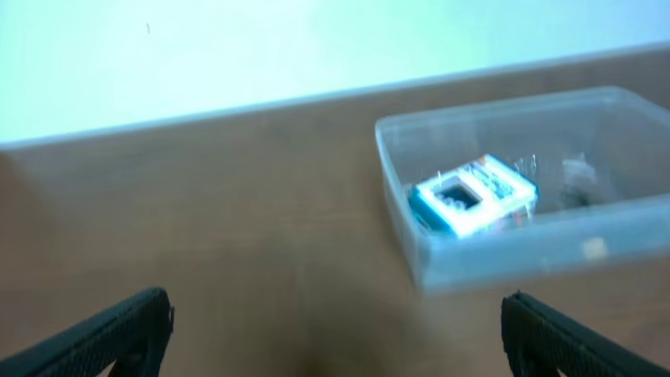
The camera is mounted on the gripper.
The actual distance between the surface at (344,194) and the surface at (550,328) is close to 39.2 cm.
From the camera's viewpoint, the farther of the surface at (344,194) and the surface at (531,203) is the surface at (344,194).
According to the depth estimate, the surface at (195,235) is 43.3 cm from the camera.
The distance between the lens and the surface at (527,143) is 46.5 cm.
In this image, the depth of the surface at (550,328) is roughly 7.4 cm.
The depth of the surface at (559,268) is 35.2 cm.
